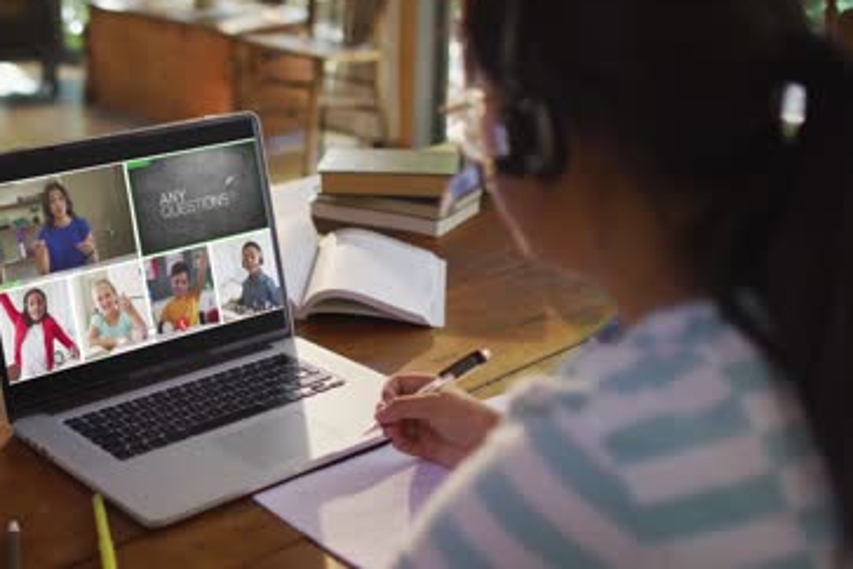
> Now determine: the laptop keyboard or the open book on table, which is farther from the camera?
The open book on table is the more distant one.
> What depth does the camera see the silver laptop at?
Looks like 6.2 ft.
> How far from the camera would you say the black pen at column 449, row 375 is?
Roughly 6.1 ft.
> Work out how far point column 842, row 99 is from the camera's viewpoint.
About 4.2 ft.
